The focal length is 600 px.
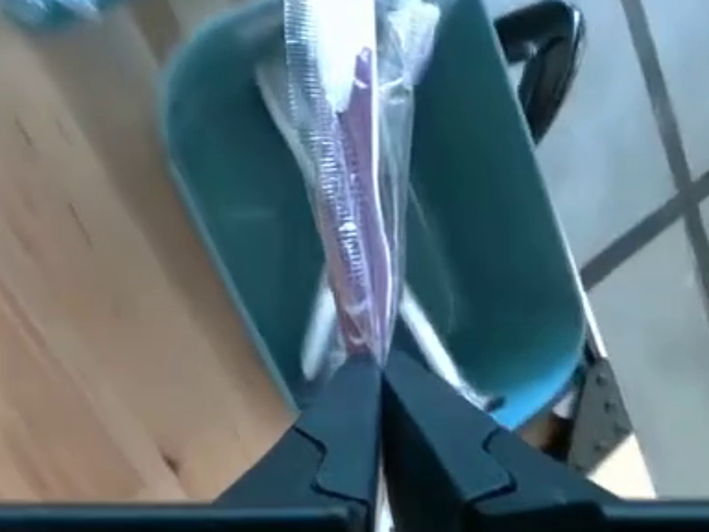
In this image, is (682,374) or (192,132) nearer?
(192,132)

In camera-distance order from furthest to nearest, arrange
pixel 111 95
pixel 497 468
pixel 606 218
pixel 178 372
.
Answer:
pixel 606 218 → pixel 178 372 → pixel 111 95 → pixel 497 468

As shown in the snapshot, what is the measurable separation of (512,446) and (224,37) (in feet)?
0.593

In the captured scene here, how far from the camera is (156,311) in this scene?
265 millimetres

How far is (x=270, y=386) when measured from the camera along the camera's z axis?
295 millimetres

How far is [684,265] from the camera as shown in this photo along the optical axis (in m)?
1.886

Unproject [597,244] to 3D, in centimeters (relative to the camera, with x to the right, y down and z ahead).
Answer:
(67.3, -5.9, 169.0)

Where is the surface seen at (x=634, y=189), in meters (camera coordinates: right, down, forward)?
(0.801, -0.220, 1.748)

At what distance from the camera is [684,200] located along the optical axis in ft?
6.108

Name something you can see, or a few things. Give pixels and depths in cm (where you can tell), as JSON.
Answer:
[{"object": "wrapper", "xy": [362, 335]}, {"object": "purple-handled wrapped toothbrush", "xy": [344, 176]}, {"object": "dark teal bin", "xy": [501, 215], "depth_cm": 30.1}]

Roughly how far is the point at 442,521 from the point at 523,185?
0.237 metres

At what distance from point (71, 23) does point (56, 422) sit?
0.166 m

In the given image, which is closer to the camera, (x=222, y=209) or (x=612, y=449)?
(x=222, y=209)

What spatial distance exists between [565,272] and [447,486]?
0.244m

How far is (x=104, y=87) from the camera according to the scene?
24.7 centimetres

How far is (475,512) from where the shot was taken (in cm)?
5.8

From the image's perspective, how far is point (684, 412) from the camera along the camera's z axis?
1953 mm

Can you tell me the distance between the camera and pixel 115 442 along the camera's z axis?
260 mm
